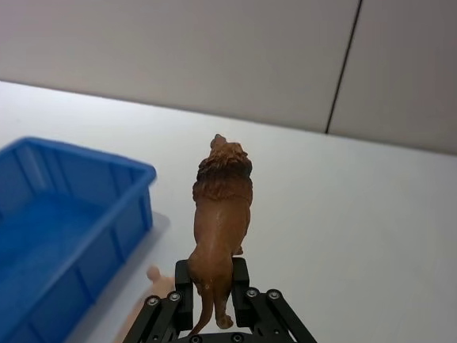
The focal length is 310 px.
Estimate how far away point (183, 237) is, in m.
0.335
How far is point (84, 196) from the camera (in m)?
0.371
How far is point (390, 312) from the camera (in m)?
0.265
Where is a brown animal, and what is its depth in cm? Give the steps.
Pixel: (223, 184)
Edges: (194, 234), (243, 237)
Size in the image = sqrt((243 - 194)^2 + (237 - 234)^2) = 49 px
Real size ≈ 2.6 cm
Depth = focal length * real size / size in the image = 310 * 2.6 / 49 = 16.4 cm
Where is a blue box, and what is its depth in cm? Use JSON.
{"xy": [49, 215], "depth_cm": 35.7}
